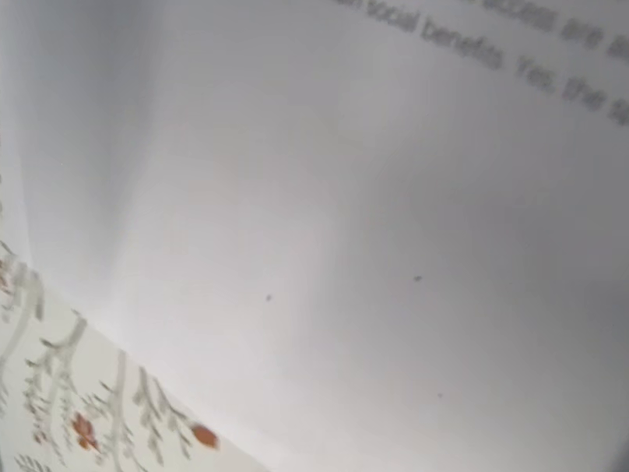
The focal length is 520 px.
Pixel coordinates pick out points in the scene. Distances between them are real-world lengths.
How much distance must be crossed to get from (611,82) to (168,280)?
102 millimetres

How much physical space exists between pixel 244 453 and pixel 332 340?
47 mm

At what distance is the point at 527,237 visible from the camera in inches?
3.22

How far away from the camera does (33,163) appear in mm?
154

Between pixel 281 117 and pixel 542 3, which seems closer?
pixel 542 3

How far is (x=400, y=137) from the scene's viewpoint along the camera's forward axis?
90 millimetres

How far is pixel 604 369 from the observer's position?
3.14 inches

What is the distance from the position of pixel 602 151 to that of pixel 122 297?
0.397ft

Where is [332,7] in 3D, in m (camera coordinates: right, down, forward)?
(0.003, -0.035, 0.091)

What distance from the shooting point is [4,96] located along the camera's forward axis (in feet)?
0.502

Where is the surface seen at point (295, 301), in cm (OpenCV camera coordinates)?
(-0.4, 1.3, 11.1)

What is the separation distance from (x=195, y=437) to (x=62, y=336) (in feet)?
0.197

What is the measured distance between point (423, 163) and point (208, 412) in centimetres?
8.8

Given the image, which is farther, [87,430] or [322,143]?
[87,430]

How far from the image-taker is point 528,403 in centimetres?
8.8

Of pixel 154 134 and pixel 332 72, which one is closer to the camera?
pixel 332 72

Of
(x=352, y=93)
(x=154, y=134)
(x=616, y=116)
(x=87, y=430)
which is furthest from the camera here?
(x=87, y=430)

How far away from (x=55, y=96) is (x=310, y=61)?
3.14 inches

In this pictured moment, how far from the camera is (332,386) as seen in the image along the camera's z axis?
0.111m

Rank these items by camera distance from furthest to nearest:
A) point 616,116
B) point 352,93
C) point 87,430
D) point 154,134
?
point 87,430, point 154,134, point 352,93, point 616,116

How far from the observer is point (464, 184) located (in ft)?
0.280

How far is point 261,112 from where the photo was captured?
0.104 metres

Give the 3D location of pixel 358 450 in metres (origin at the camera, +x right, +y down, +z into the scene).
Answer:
(0.010, 0.044, 0.111)
